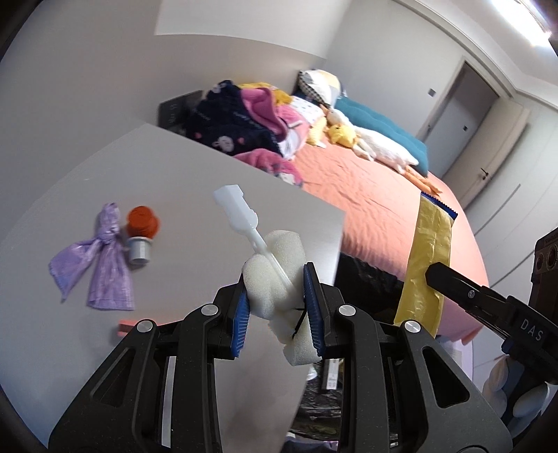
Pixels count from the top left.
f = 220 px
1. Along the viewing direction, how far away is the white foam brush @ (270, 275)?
10.5 centimetres
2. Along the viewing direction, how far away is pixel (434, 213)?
16.1 centimetres
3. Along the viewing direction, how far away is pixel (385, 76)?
198.2 centimetres
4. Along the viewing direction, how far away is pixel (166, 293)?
20.8 centimetres
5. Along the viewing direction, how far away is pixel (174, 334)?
6.7 centimetres
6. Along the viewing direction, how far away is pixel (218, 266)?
25.4 centimetres
